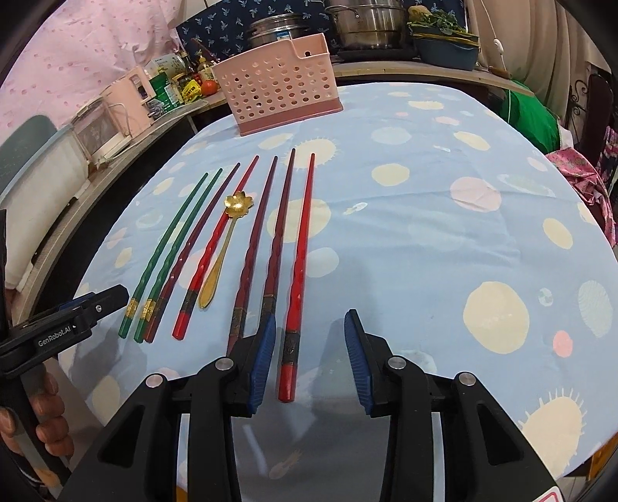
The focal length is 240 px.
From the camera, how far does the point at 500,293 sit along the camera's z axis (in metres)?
0.111

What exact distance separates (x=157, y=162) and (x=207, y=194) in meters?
0.545

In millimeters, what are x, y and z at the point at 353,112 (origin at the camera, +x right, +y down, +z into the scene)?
(67, -228, 318)

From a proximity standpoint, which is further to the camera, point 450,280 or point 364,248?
point 364,248

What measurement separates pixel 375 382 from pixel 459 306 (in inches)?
3.11

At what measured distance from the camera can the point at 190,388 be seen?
0.225 ft

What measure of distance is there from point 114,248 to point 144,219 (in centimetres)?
6.5

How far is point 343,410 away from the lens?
0.329 ft

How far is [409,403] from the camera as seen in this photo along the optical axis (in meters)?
0.057

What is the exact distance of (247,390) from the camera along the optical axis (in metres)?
0.068

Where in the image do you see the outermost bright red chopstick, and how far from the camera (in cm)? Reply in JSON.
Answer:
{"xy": [299, 263], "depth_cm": 16.2}

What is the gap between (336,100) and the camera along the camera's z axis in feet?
1.078

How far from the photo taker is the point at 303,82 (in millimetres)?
300

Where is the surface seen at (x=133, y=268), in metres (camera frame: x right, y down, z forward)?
(-0.201, 0.011, 0.217)

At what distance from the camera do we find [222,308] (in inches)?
6.13

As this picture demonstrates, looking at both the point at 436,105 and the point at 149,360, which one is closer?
the point at 149,360

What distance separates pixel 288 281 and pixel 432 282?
0.091m

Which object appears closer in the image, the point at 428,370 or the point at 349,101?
the point at 428,370
